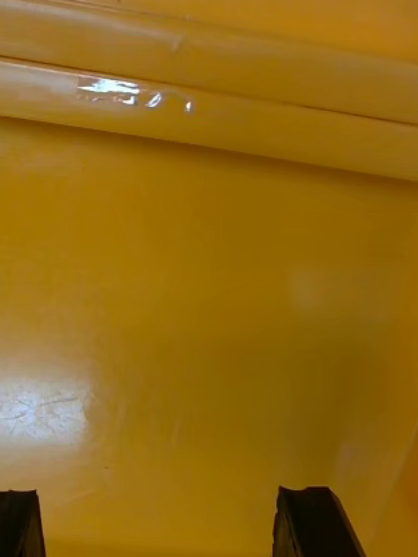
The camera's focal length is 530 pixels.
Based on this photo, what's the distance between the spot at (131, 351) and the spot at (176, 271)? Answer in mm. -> Just about 45 millimetres.
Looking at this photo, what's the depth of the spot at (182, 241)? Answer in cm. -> I'd estimate 22.4 centimetres.
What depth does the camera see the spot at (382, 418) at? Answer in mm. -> The spot at (382, 418) sits about 271 millimetres away.
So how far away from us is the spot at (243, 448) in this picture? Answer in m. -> Roughly 0.269 metres from the viewpoint.
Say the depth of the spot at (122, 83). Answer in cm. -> Looks like 13.8 centimetres.
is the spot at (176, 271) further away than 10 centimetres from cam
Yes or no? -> Yes.
